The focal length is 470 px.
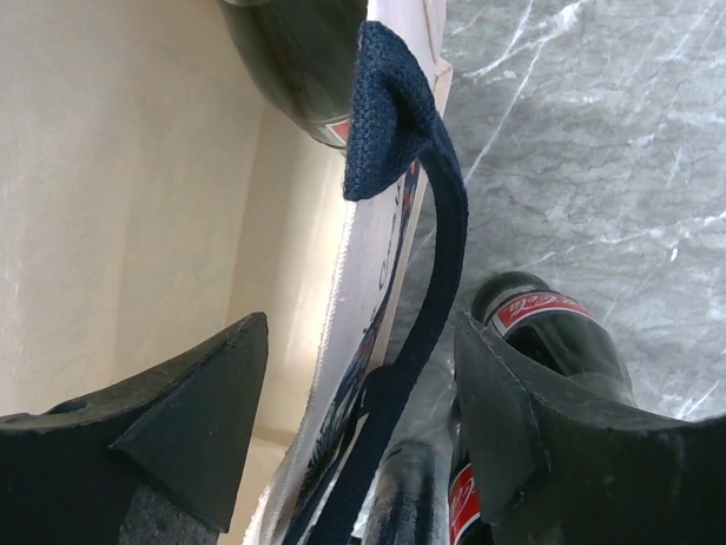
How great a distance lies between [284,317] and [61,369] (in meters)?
0.169

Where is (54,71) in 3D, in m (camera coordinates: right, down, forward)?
(-0.122, -0.079, 0.183)

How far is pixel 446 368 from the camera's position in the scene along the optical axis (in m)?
0.364

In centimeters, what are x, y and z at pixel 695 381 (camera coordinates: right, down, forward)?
(24.5, 8.0, 33.2)

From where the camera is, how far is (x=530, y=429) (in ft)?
0.238

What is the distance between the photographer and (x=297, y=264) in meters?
0.370

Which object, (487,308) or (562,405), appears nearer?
(562,405)

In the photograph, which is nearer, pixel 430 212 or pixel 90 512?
pixel 90 512

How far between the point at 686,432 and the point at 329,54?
0.144 meters

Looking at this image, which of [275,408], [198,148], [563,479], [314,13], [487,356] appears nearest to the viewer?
[563,479]

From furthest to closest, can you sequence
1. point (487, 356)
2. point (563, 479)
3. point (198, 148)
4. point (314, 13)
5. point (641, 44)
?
1. point (641, 44)
2. point (198, 148)
3. point (314, 13)
4. point (487, 356)
5. point (563, 479)

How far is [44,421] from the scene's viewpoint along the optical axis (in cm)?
6.6

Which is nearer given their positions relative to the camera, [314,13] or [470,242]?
[314,13]

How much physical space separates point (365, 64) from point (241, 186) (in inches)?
11.14

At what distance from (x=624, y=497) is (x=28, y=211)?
0.224 meters

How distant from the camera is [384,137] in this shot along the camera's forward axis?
0.319 ft

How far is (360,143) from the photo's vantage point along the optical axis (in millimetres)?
93

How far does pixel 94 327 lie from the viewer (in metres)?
0.248

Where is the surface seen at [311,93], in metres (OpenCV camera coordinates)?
(-0.019, -0.065, 0.167)

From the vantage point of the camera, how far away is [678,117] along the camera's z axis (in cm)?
31.5

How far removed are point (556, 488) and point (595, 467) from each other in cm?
1.3

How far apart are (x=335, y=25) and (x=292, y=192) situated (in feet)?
0.752

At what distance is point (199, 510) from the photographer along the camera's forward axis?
0.094 m
